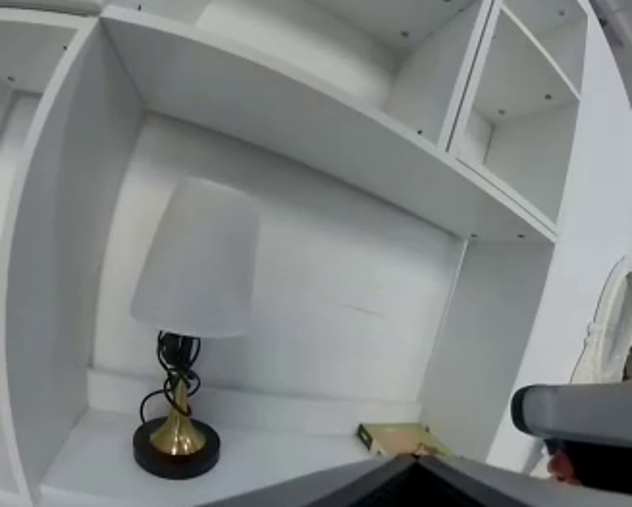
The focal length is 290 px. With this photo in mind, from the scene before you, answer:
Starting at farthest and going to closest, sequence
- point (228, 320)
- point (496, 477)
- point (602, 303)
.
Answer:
point (602, 303)
point (228, 320)
point (496, 477)

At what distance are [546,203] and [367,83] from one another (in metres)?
0.42

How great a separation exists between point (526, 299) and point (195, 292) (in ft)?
1.71

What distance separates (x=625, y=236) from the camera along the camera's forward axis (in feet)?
3.06

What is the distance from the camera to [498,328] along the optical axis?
469mm

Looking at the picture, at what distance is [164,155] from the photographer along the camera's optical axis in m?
0.49

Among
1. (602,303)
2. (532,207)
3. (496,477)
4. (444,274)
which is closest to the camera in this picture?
(496,477)

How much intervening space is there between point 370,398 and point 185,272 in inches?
18.54

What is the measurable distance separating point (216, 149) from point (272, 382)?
0.42m

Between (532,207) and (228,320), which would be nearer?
(228,320)

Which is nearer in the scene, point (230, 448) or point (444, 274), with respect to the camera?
point (230, 448)

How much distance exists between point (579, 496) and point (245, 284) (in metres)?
0.38

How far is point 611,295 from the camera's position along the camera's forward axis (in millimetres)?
843

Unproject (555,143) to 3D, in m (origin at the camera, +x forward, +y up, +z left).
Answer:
(0.447, 0.249, -0.452)

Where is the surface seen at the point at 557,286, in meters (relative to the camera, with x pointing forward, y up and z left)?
(0.749, -0.081, -0.800)

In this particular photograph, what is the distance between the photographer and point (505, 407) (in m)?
0.39

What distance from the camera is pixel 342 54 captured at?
0.54m

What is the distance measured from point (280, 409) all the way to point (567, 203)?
2.230 ft

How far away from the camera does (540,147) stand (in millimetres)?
481

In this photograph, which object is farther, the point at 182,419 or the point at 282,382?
the point at 282,382

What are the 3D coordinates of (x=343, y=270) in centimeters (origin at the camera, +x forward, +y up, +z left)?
(56.8, -3.3, -5.3)

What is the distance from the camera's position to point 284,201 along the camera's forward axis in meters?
0.54

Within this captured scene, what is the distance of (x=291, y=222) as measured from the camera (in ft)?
1.78
